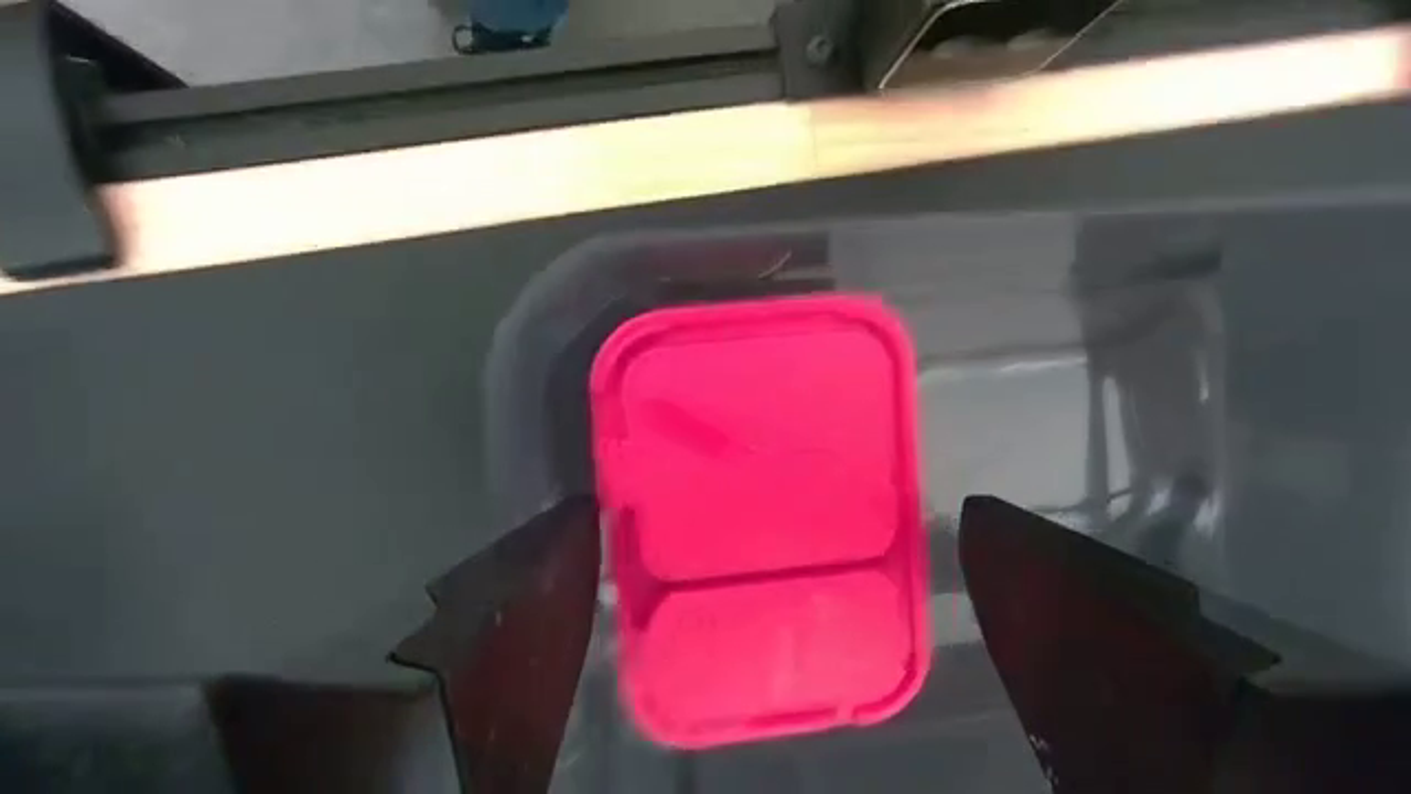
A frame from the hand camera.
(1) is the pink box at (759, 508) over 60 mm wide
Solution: no
